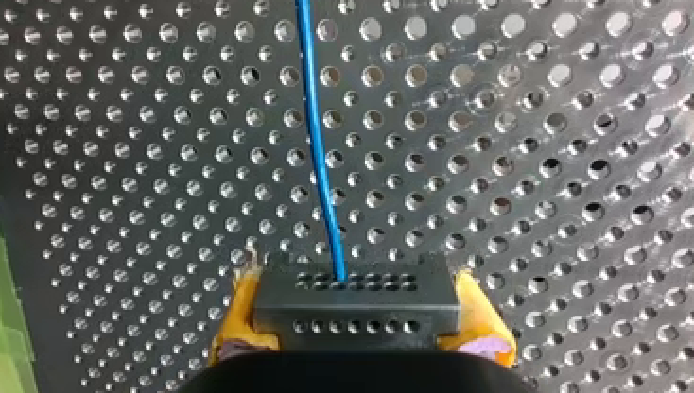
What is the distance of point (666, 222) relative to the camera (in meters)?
0.252

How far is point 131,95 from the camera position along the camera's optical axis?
30.1 cm

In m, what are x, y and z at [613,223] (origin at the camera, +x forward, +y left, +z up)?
(0.258, -0.120, -0.012)

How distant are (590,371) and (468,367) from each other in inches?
9.65

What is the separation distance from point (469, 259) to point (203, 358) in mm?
183

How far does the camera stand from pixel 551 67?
0.787 ft

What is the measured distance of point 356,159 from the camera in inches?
10.95

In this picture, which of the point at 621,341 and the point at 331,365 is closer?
the point at 331,365

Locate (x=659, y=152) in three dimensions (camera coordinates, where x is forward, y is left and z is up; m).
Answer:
(0.242, -0.131, 0.019)

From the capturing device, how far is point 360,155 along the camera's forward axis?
0.277 metres

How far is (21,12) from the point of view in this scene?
29.5 cm

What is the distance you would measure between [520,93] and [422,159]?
5.3cm

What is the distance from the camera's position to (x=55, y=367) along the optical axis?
0.398 m

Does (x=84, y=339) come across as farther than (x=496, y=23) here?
Yes

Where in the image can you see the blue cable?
[316, 133]

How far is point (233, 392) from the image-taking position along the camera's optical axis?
75 millimetres

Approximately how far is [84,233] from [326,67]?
18.6cm

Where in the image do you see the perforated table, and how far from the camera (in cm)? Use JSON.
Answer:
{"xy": [558, 159], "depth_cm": 25.4}

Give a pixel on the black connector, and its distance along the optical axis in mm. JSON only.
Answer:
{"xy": [356, 301], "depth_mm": 111}

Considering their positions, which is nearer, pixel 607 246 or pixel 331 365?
pixel 331 365
